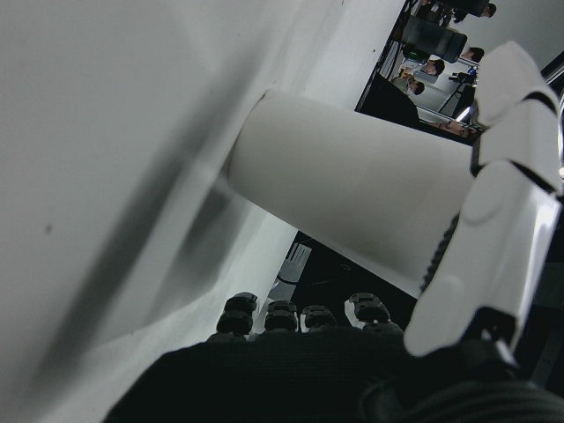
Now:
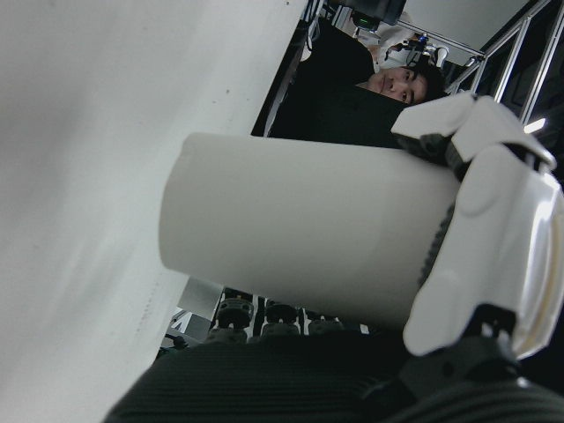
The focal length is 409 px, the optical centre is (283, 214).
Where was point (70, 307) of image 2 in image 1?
[215, 309]
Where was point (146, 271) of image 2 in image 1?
[252, 285]
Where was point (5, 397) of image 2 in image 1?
hidden
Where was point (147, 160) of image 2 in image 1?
hidden
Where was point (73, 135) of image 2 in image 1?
hidden
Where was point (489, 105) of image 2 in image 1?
moved
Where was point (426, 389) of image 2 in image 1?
on the gripper
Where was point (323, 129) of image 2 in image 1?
hidden
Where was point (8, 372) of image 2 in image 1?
hidden
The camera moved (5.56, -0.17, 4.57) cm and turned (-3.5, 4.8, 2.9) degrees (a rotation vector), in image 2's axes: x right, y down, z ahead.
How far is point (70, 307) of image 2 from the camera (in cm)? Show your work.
Same point in image 1: (215, 309)
Lens distortion: small
Without the rotation = (215, 309) rotated by (3.5, -4.8, -2.9) degrees = (185, 289)
Shift in x = 185 - 70 = 115 px
Pixels from centre = 185 - 283 = -98 px
Depth = (focal length · move right - pixels from centre · move ahead) / shift = (409 · 5.56 - (-98) · 4.57) / 115 = (2274.04 - (-447.86)) / 115 = 2721.9 / 115 = 23.7 cm
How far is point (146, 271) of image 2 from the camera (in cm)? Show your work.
Same point in image 1: (252, 285)
Lens distortion: small
Without the rotation = (252, 285) rotated by (3.5, -4.8, -2.9) degrees = (221, 262)
Shift in x = 221 - 146 = 75 px
Pixels from centre = 221 - 283 = -62 px
Depth = (focal length · move right - pixels from centre · move ahead) / shift = (409 · 5.56 - (-62) · 4.57) / 75 = (2274.04 - (-283.34)) / 75 = 2557.38 / 75 = 34.1 cm
